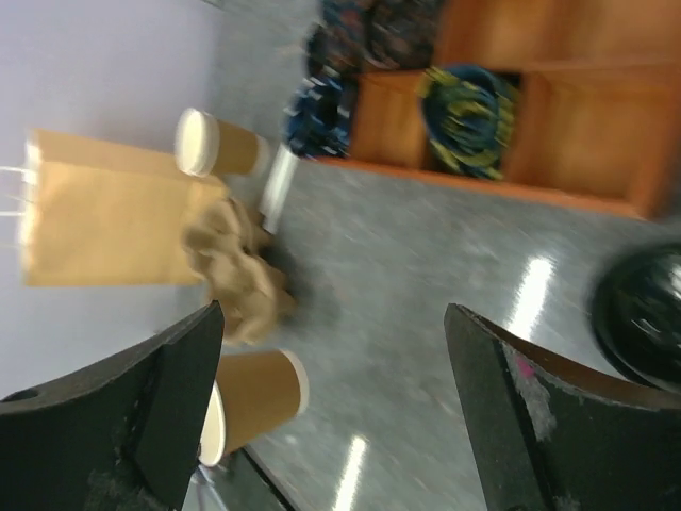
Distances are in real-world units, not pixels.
| straight-line distance pixel <84, 282> to pixel <444, 375> | 588 mm |
| pixel <265, 461> to pixel <219, 215> dist | 368 mm |
| depth to pixel <84, 282> | 670 mm |
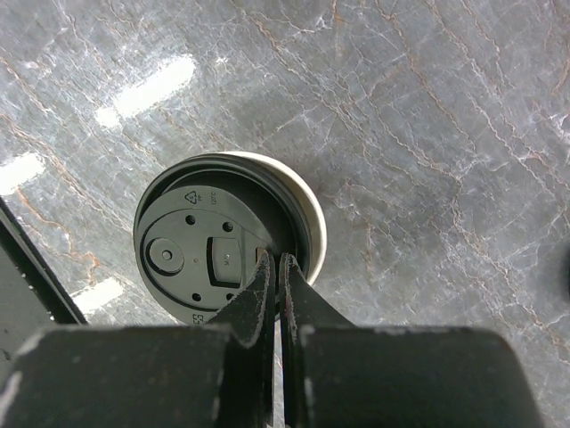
| straight-line distance pixel <406, 22> to pixel <365, 240> | 152 mm |
| pixel <453, 130> to pixel <153, 94> dist | 214 mm |
| depth to pixel <406, 22> | 226 mm |
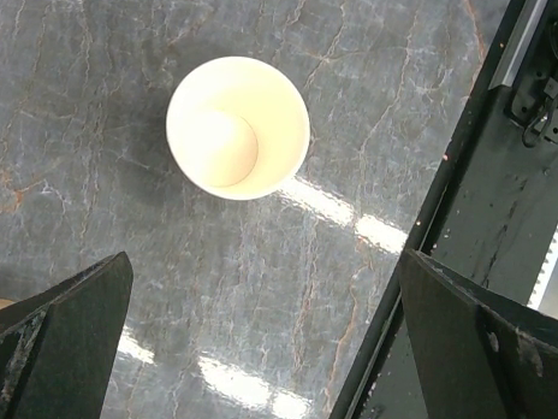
| straight-line distance pixel <70, 308> to pixel <275, 240> | 288 mm |
| pixel <124, 161> to pixel <435, 134> dist | 272 mm |
| depth to pixel <379, 210> | 413 mm |
